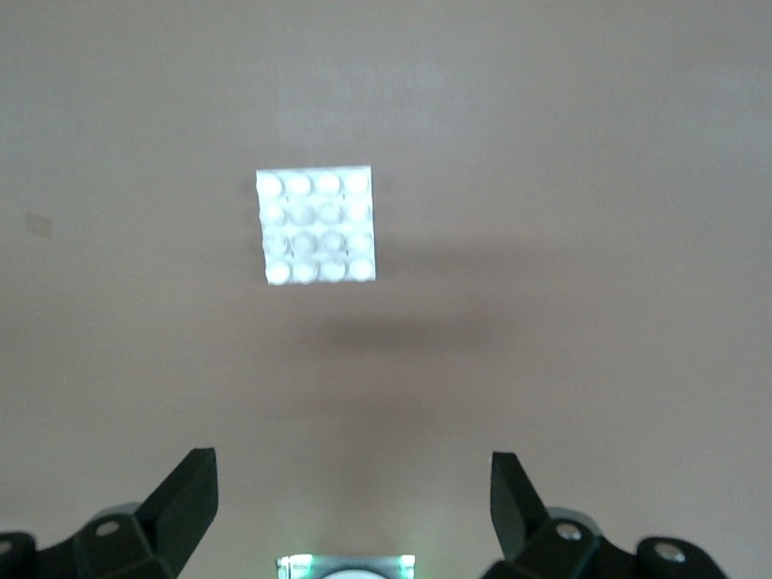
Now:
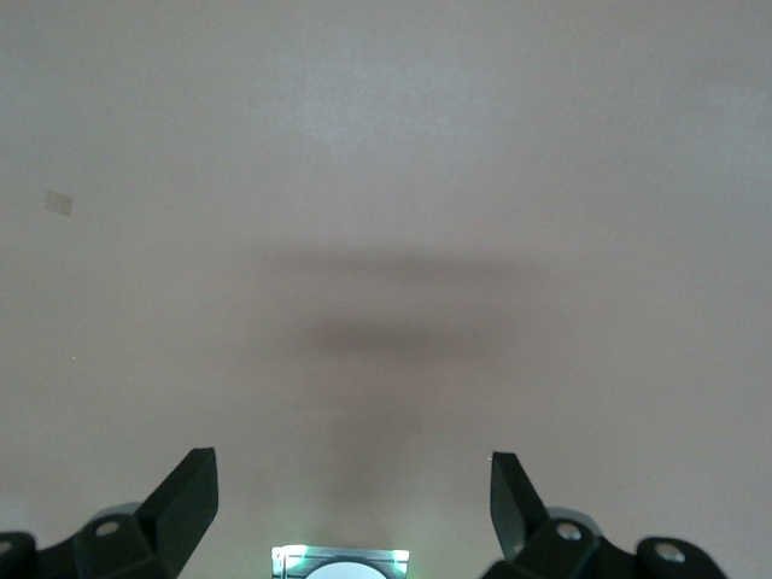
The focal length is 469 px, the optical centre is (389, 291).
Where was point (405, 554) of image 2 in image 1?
[411, 559]
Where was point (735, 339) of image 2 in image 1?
[737, 325]
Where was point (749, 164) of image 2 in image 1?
[742, 145]
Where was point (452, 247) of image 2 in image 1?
[439, 248]
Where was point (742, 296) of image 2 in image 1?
[742, 280]
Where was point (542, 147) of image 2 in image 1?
[525, 140]
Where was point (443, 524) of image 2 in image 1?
[448, 527]
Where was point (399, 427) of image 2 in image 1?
[397, 432]
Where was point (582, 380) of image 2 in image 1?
[580, 375]
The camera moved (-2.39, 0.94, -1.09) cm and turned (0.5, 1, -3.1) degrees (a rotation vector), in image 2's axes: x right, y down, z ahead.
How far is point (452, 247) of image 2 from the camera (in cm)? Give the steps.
Same point in image 1: (439, 248)
Lens distortion: small
With the camera's turn undone = (439, 248) rotated by (-0.5, -1, 3.1) degrees = (433, 255)
Disparity in x = 433 - 452 = -19 px
Pixels from centre = 433 - 389 = 44 px
Depth = (focal length * move right - pixels from centre * move ahead) / disparity = (469 * (-2.39) - 44 * (-1.09)) / (-19) = (-1120.91 - (-47.96)) / (-19) = -1072.95 / (-19) = 56.5 cm
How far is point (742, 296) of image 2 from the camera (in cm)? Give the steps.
Same point in image 1: (742, 280)
Lens distortion: small
With the camera's turn undone = (742, 280) rotated by (-0.5, -1, 3.1) degrees = (729, 303)
Disparity in x = 729 - 742 = -13 px
Pixels from centre = 729 - 389 = 340 px
Depth = (focal length * move right - pixels from centre * move ahead) / disparity = (469 * (-2.39) - 340 * (-1.09)) / (-13) = (-1120.91 - (-370.6)) / (-13) = -750.31 / (-13) = 57.7 cm
